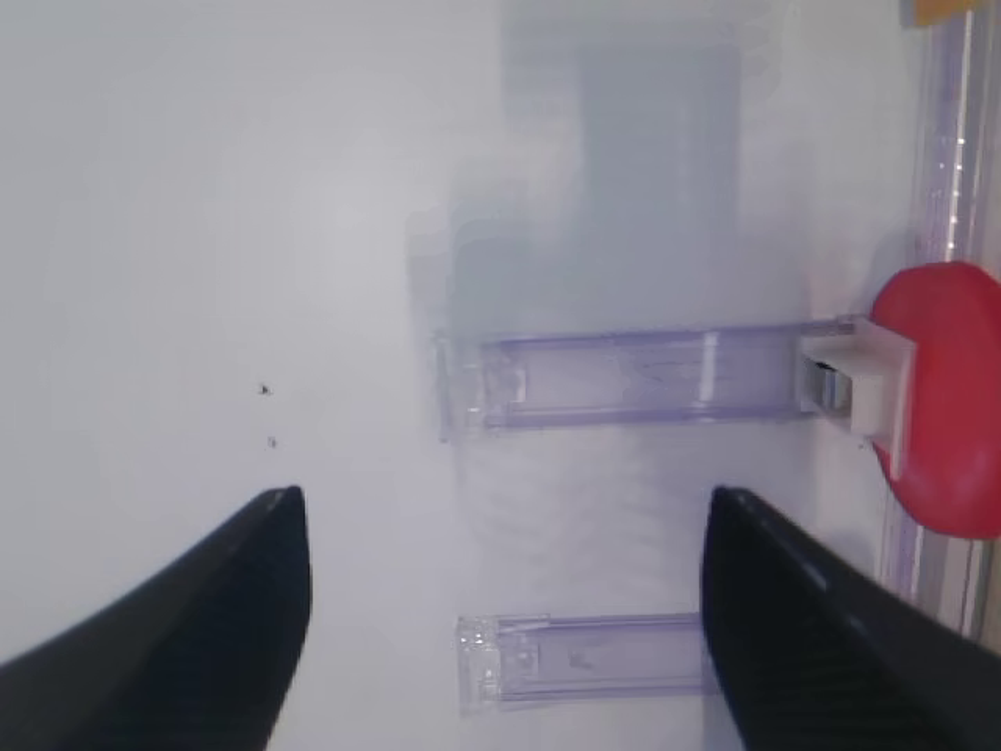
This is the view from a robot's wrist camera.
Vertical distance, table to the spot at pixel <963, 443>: 69 mm
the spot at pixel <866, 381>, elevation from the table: 43 mm
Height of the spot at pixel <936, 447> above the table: 59 mm
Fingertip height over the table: 153 mm
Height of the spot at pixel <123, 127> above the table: 0 mm
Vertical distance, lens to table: 264 mm
